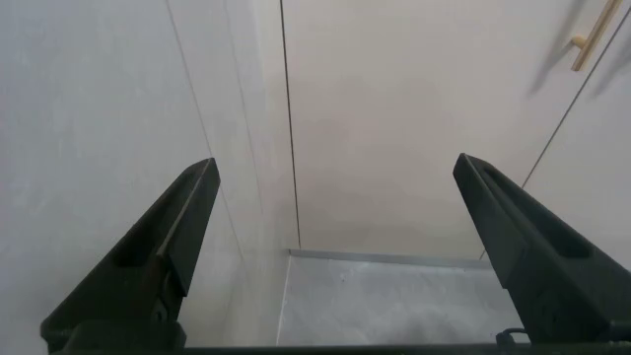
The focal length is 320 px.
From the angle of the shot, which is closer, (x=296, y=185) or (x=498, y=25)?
(x=498, y=25)

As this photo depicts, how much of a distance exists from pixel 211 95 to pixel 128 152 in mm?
112

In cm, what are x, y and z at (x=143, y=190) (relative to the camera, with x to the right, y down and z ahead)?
(-9.7, 0.6, 18.2)

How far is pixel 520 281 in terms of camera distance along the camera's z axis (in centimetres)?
8.5

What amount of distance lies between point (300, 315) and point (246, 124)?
0.49 meters

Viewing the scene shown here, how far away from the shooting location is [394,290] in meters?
0.74

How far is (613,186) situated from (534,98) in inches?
10.49

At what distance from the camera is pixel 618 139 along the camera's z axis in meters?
0.48

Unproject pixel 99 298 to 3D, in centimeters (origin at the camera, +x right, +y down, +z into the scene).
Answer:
(-4.6, 2.5, 6.8)

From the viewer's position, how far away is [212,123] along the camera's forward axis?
27.0cm

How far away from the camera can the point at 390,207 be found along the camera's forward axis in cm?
60.1

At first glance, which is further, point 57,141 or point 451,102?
point 451,102

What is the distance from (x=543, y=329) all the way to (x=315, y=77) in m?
0.40

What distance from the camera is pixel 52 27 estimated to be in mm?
119

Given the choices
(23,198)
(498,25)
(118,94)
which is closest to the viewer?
(23,198)

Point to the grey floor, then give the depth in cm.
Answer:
[394, 306], 71.6 cm

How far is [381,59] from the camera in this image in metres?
0.41

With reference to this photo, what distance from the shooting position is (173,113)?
20.6 cm
